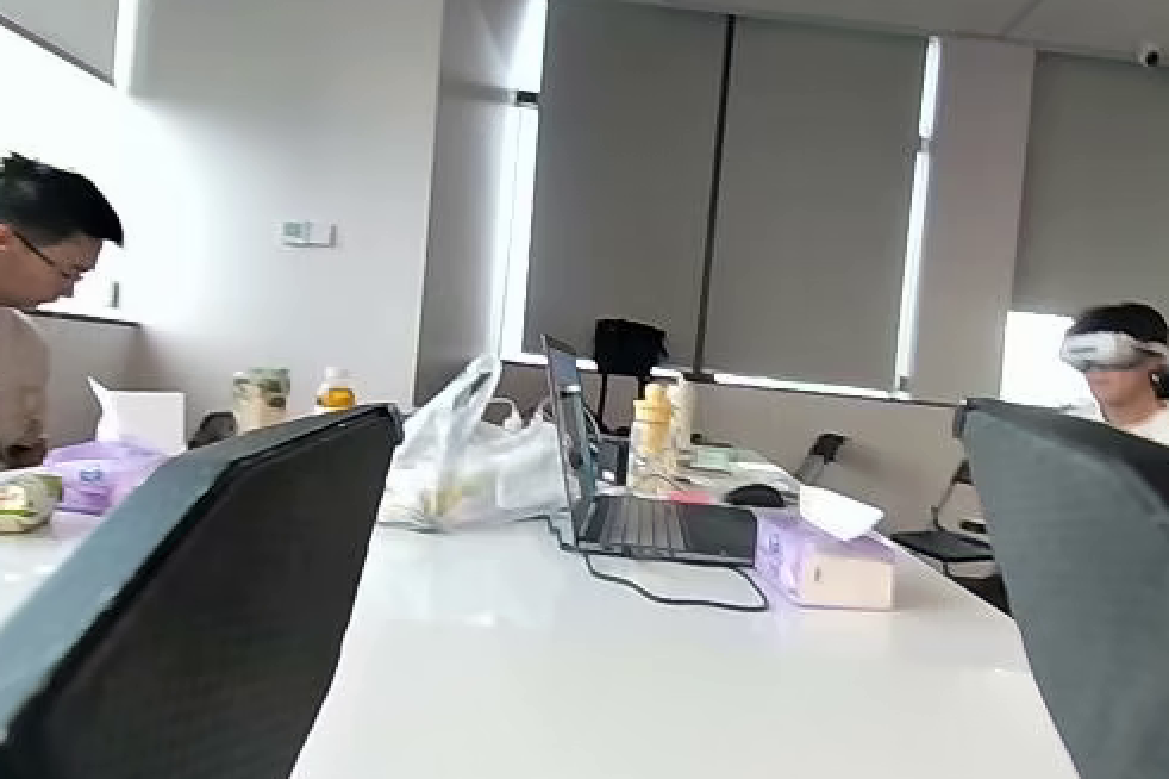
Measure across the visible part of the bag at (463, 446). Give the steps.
Actual size: about 17.2 cm
Opposite edges: (454, 381), (475, 523)
Apparent size = sqrt((475 - 454)^2 + (523 - 381)^2) = 144 px
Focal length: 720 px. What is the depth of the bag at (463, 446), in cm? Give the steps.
Distance from the camera = focal length * actual size / apparent size = 720 * 17.2 / 144 = 86.0 cm
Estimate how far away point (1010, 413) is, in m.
0.090
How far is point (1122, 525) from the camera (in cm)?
6.7
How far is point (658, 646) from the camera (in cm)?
54.9
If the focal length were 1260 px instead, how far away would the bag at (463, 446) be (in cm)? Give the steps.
Distance from the camera = focal length * actual size / apparent size = 1260 * 17.2 / 144 = 150.5 cm
